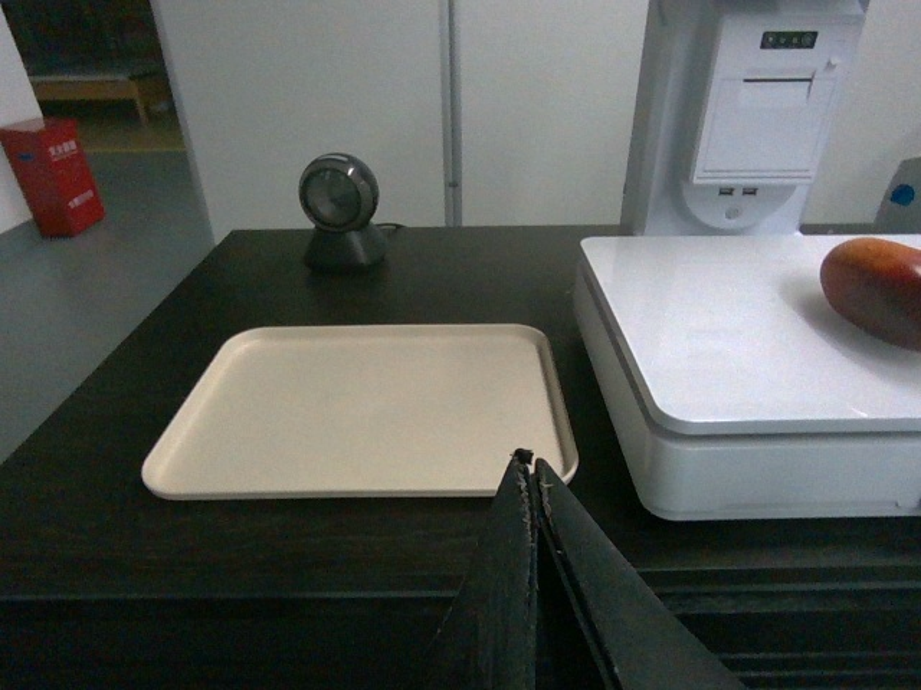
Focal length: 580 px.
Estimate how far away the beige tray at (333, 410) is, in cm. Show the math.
True size ~ 29.8 cm
Endpoints: (178, 413), (565, 408)
Size in the image = sqrt((565 - 178)**2 + (413 - 408)**2) = 387 px
Depth = focal length * true size / size in the image = 580 * 29.8 / 387 = 44.7 cm
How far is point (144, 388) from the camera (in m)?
0.50
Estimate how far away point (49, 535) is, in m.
0.36
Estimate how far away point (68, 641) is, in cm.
34.9
